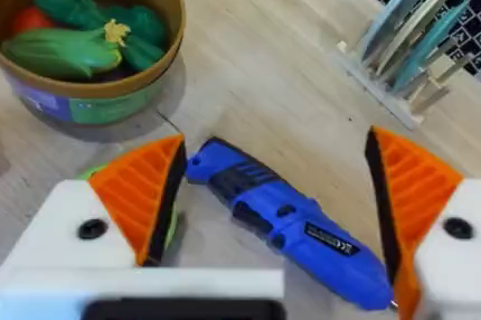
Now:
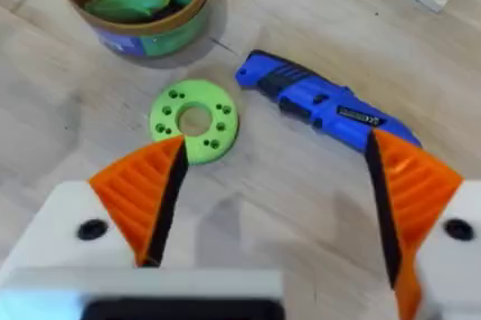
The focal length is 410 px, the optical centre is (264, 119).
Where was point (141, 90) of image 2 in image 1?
[54, 164]
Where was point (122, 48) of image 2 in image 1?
[41, 108]
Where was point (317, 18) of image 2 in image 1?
[286, 112]
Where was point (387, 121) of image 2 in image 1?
[359, 249]
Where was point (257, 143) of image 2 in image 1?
[196, 257]
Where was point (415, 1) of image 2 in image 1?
[390, 114]
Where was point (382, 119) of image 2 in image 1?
[354, 246]
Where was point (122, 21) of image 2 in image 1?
[50, 75]
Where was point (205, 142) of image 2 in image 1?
hidden
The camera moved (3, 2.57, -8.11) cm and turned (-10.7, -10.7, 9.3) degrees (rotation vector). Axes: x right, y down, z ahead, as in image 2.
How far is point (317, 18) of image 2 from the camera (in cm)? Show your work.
Match in image 1: (286, 112)
Lens distortion: small
With the camera's turn undone = (286, 112) rotated by (10.7, 10.7, -9.3) degrees = (358, 23)
Shift in x = 358 - 317 = 41 px
Pixels from centre = 358 - 264 = 94 px
Depth = (focal length * move right - pixels from centre * move ahead) / shift = (410 * 3 - 94 * (-8.11)) / 41 = (1230 - (-762.34)) / 41 = 1992.34 / 41 = 48.6 cm
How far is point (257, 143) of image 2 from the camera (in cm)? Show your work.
Match in image 1: (196, 257)
Lens distortion: small
With the camera's turn undone = (196, 257) rotated by (10.7, 10.7, -9.3) degrees = (290, 178)
Shift in y = 178 - 143 = 35 px
Pixels from centre = 178 - 119 = 59 px
Depth = (focal length * move down - pixels from centre * move ahead) / shift = (410 * 2.57 - 59 * (-8.11)) / 35 = (1053.7 - (-478.49)) / 35 = 1532.19 / 35 = 43.8 cm
